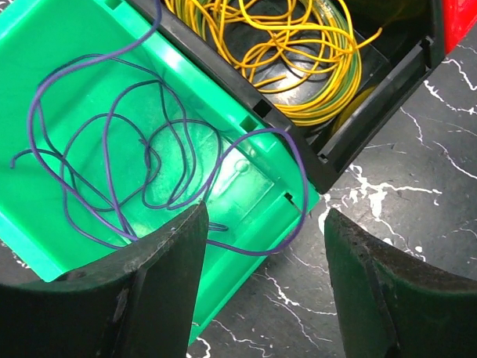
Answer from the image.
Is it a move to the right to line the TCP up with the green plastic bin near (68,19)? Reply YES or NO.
NO
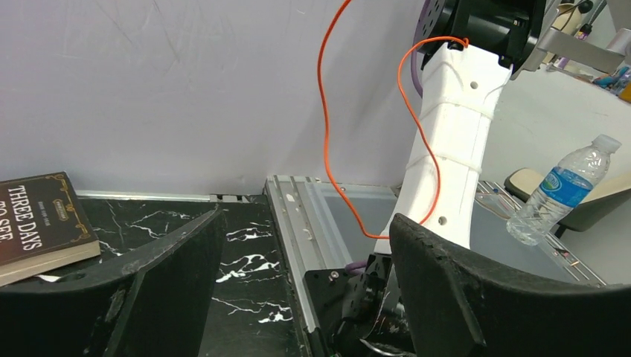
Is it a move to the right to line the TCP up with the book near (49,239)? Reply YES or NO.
NO
